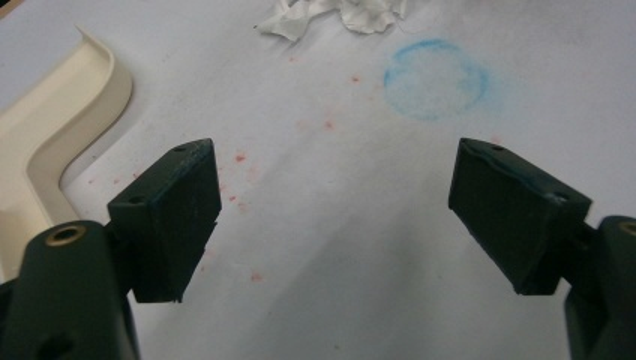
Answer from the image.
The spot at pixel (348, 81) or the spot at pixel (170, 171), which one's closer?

the spot at pixel (170, 171)

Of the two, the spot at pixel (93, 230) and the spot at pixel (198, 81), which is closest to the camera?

the spot at pixel (93, 230)

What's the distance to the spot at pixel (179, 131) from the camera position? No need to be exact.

about 18 cm

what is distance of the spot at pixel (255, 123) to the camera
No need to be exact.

about 17 cm

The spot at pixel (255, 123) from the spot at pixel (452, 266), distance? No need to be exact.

about 11 cm

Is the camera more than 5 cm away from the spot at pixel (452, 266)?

yes

